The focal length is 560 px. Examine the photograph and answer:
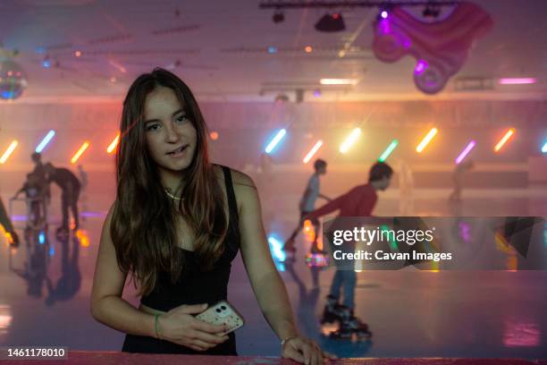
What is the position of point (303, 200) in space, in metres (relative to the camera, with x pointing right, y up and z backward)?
(0.36, -0.22, -6.77)

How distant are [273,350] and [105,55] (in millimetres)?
8791

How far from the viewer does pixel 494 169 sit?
19.3 metres

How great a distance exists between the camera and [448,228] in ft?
32.6

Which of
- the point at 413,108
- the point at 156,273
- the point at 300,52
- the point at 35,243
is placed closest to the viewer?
the point at 156,273

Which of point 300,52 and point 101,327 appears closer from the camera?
point 101,327

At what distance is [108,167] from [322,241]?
41.9 ft

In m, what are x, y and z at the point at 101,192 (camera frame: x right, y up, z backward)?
(-6.06, -0.36, -19.64)

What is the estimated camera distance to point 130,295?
468 centimetres

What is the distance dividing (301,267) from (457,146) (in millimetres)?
14413

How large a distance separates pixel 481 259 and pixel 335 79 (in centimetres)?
798

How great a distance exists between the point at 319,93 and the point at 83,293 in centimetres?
1172

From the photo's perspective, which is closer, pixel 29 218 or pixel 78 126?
pixel 29 218

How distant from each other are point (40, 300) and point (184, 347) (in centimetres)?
399

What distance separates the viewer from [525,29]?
8789mm

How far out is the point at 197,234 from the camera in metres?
1.11

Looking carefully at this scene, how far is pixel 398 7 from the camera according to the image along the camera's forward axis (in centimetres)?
730

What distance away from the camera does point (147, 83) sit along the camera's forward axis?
1.12 meters

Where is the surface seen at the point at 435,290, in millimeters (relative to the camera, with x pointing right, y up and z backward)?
(1477, -980, -5074)

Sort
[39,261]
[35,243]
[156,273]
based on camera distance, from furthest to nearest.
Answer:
1. [35,243]
2. [39,261]
3. [156,273]

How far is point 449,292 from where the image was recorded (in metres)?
4.93

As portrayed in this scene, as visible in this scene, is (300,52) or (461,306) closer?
(461,306)

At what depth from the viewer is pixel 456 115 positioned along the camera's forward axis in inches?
719
